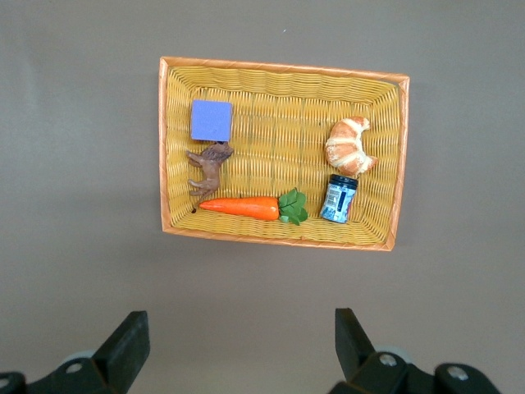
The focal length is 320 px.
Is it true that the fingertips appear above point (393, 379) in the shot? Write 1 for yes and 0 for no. 1
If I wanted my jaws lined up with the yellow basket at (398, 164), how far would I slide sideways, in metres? 0.232 metres right
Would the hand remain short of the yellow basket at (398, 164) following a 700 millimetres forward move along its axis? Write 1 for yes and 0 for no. 0
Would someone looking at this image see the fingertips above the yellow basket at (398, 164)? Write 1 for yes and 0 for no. 0
